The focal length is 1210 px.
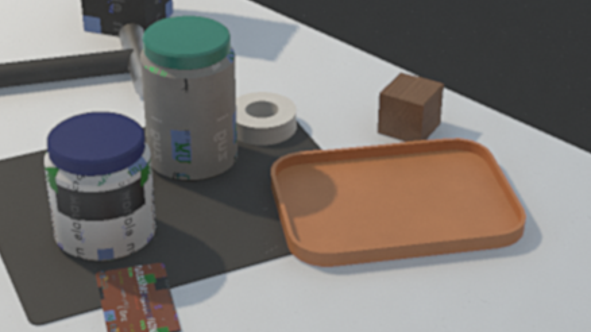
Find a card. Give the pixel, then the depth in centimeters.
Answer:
(136, 302), 93.5 centimeters

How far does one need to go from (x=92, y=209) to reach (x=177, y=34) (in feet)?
0.588

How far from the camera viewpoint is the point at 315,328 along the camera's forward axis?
0.914m

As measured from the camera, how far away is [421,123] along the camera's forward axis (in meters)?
1.112

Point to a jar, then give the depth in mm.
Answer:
[189, 97], 1019 mm

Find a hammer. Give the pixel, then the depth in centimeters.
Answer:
[2,74], 119.4 centimeters

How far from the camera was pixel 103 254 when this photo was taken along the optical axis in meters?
0.968

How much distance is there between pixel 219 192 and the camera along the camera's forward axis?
106.0 cm

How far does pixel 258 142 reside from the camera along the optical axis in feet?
3.682

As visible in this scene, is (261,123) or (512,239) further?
(261,123)

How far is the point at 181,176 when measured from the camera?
3.491 ft

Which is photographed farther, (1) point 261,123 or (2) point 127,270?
(1) point 261,123

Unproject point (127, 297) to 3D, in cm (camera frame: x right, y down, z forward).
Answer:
(-13.0, 10.2, 94.0)

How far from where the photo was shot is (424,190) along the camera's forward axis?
1.058m

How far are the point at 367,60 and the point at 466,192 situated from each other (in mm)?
258

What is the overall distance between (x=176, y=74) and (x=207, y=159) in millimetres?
88

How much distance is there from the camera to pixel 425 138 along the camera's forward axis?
44.54 inches

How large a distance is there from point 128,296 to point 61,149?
0.409 ft

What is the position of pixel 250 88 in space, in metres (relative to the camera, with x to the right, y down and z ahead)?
(-0.045, -0.078, 1.214)
